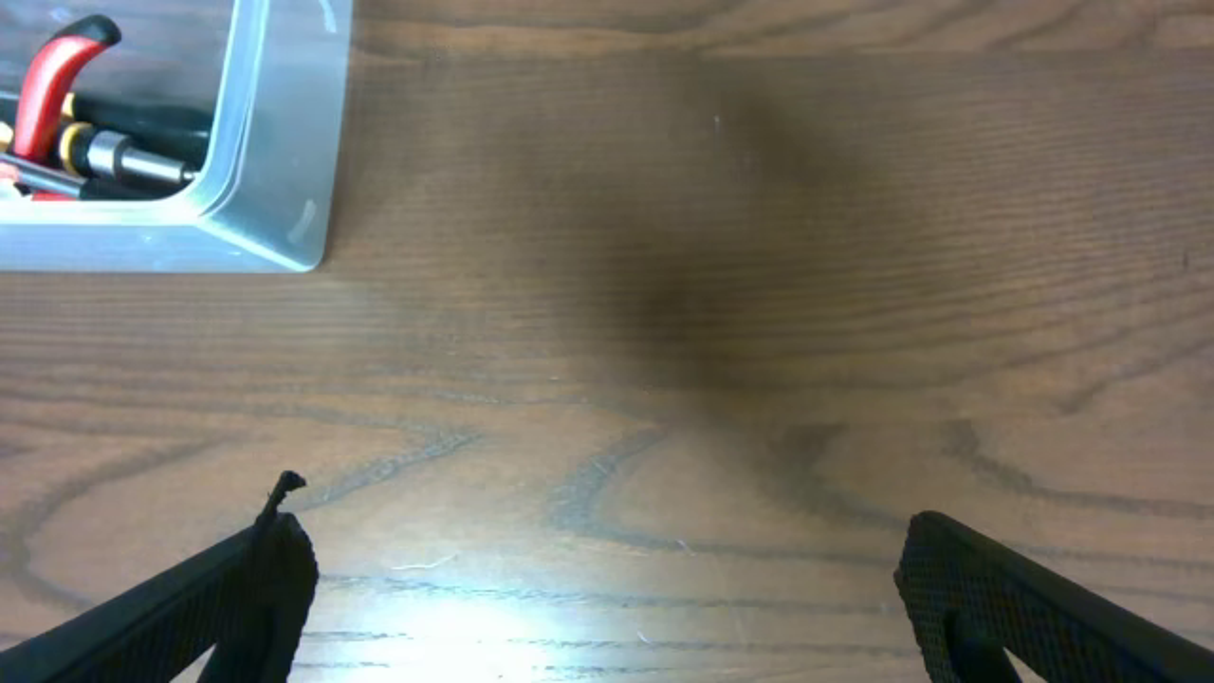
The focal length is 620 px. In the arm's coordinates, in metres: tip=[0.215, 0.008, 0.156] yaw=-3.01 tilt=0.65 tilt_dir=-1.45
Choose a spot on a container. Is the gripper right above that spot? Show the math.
Container: pixel (258, 50)
Spot straight below the gripper: (599, 510)
Gap right in the picture ≈ -0.115 m
Gap up in the picture ≈ 0.152 m
Picture right, in the arm's axes = (cos(yaw), sin(yaw)) = (cos(-3.01), sin(-3.01)) = (-0.991, -0.131)
Picture up, in the arm's axes = (-sin(yaw), cos(yaw)) = (0.131, -0.991)
Move = gap right × picture right + gap up × picture up = -0.115 × (-0.991, -0.131) + 0.152 × (0.131, -0.991) = (0.134, -0.136) m
Goal = tip + move = (0.215, 0.008) + (0.134, -0.136) = (0.349, -0.128) m
Length of the move = √(0.134² + (-0.136)²) = 0.191 m
Lined up (within 0.02 m)? 0.191 ≥ 0.02, so no
